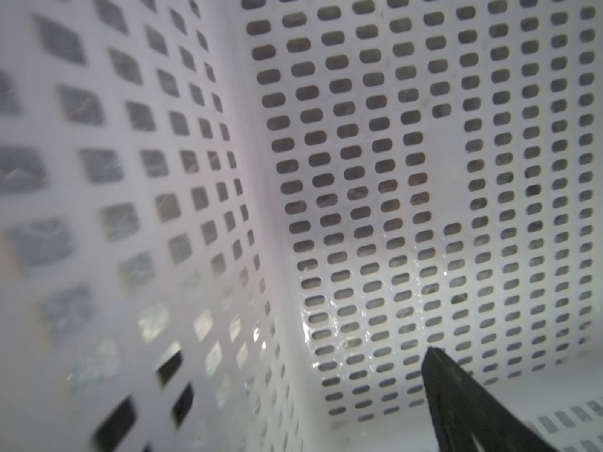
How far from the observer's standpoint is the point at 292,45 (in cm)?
10.6

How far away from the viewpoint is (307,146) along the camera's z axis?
0.112m

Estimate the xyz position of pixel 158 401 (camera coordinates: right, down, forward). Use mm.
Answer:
(-37, 43, 69)

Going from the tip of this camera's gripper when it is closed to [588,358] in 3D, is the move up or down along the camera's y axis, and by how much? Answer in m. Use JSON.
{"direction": "down", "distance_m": 0.030}

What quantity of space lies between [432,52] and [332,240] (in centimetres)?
9.1

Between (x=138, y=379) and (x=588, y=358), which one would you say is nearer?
(x=138, y=379)

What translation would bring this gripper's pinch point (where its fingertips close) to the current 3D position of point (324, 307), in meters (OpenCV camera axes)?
(0.010, -0.008, 0.035)

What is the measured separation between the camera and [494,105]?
116 millimetres

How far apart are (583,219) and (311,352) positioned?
0.159m

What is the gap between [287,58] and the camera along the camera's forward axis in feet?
0.349

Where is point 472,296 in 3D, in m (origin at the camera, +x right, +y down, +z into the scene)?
(0.092, 0.035, 0.134)

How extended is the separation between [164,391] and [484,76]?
16.8 centimetres

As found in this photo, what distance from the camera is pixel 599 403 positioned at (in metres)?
0.166

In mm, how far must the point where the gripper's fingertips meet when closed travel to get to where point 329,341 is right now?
42

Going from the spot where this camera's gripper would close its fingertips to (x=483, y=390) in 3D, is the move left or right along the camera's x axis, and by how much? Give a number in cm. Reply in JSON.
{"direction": "right", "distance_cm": 4.8}

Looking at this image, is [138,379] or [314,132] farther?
[314,132]

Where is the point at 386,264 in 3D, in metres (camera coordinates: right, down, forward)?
(0.043, 0.018, 0.129)

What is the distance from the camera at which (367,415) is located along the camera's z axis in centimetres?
14.4

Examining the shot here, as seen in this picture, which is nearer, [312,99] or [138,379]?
[138,379]

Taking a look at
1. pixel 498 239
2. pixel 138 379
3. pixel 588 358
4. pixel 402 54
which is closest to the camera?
pixel 138 379

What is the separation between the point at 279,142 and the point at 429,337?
0.124 meters

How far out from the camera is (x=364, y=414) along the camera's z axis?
0.470ft

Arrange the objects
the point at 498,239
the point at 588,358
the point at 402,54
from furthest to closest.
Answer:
the point at 588,358 > the point at 498,239 > the point at 402,54

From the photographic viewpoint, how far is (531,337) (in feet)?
0.473

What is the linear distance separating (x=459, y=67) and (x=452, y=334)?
0.128 metres

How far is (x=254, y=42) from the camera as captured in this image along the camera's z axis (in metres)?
0.103
